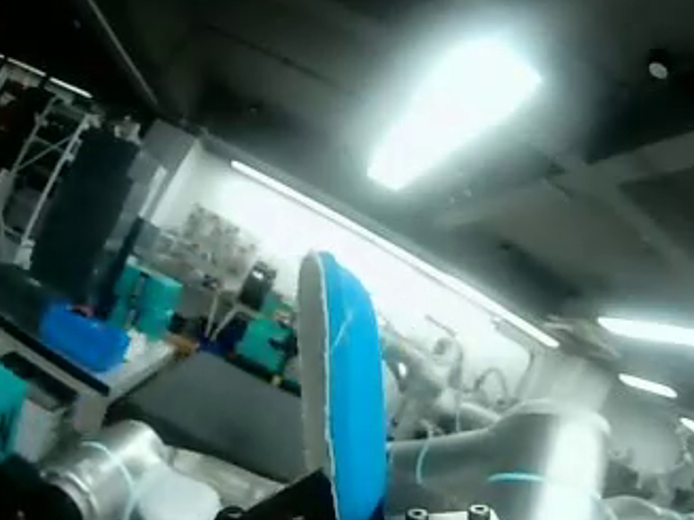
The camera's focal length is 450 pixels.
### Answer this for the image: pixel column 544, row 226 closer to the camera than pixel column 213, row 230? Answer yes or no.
Yes.

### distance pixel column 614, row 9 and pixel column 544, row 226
3.07 metres.

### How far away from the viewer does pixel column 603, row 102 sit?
2.44 metres.

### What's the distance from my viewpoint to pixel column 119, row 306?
1.86 metres.

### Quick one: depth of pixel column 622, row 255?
4.16 metres.

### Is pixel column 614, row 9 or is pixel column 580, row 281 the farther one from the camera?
Pixel column 580, row 281.

